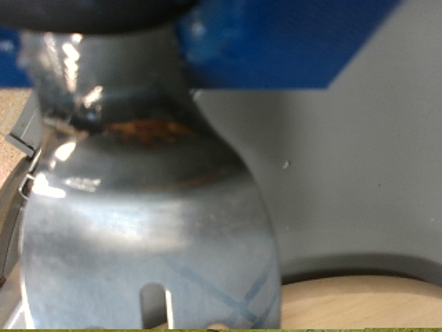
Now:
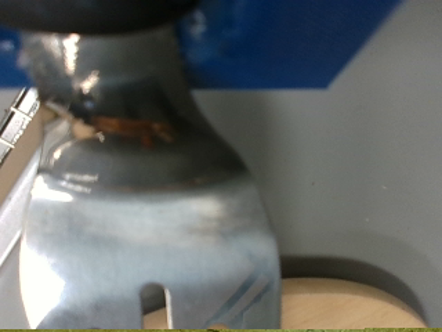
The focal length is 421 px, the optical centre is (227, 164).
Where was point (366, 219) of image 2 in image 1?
[432, 218]
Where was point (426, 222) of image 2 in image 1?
out of view
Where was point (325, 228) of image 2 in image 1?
[389, 227]
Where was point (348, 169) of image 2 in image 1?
[417, 169]
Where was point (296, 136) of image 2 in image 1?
[365, 136]
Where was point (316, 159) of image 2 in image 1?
[385, 160]
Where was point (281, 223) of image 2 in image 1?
[344, 221]
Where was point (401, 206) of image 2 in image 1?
out of view
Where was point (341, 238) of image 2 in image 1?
[405, 236]
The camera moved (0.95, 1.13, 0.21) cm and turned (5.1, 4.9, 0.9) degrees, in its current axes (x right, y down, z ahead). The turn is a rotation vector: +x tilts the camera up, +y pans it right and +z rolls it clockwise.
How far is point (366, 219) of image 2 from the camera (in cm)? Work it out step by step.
Same point in image 1: (432, 218)
Lens distortion: small
Without the rotation = (432, 218) rotated by (-5.1, -4.9, -0.9) degrees = (393, 251)
Parallax in y = 251 − 219 = 32 px
Pixels from centre = 251 − 164 = 87 px
Depth = (focal length × move down − pixels from centre × move ahead) / parallax = (421 × 1.13 − 87 × 0.21) / 32 = (475.73 − 18.27) / 32 = 457.46 / 32 = 14.3 cm
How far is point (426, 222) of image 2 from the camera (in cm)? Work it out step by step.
Same point in image 1: out of view, so can't triangulate
Depth by eye ≈ 14.6 cm
